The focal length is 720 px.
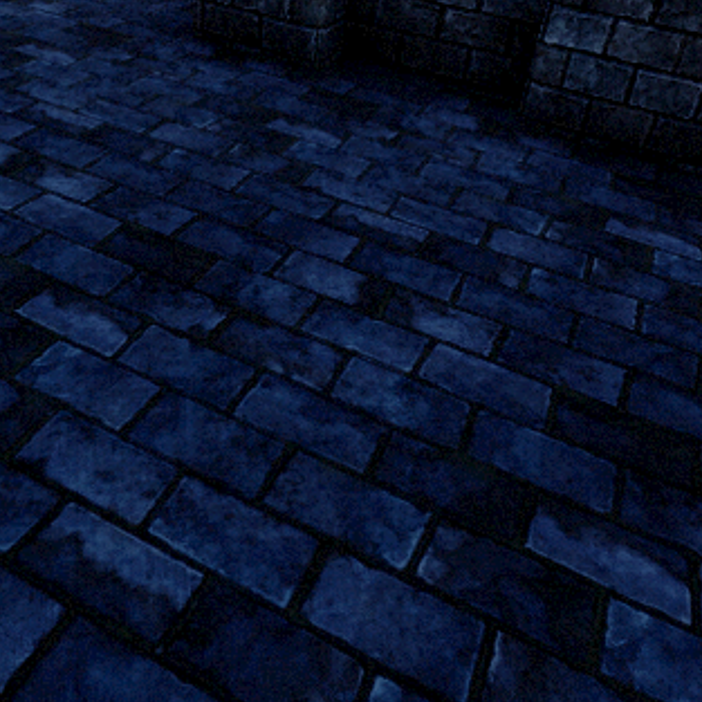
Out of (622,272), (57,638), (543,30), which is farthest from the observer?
(543,30)

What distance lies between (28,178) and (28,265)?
0.55 meters

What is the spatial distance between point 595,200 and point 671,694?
1924mm

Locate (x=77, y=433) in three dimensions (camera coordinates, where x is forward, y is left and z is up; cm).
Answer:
(179, 67, -19)

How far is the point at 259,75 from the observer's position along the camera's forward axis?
352cm

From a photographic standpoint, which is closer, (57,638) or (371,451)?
(57,638)

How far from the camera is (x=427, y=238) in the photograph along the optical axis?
260 centimetres

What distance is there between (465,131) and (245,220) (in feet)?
4.38

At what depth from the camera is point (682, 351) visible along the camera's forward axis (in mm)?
2321

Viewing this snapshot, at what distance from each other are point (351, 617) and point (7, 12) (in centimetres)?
387

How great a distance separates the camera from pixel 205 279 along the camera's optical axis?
2.28m

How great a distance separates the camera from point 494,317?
2.32 metres

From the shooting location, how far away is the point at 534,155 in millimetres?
3200

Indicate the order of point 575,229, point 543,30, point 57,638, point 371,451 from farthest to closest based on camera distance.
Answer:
point 543,30 > point 575,229 > point 371,451 > point 57,638

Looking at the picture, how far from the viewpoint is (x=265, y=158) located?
2.89 meters

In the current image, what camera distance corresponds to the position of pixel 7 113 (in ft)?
9.56

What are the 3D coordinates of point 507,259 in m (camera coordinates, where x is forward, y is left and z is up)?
(2.57, -0.55, 0.34)

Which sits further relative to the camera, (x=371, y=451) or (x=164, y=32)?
(x=164, y=32)

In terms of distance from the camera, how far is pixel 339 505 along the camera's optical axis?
1.75 meters

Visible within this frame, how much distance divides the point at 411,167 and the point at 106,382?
1.64 meters

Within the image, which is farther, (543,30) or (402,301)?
(543,30)

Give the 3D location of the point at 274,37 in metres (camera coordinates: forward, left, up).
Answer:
(3.63, 0.41, 1.70)

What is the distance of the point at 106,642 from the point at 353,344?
100 centimetres
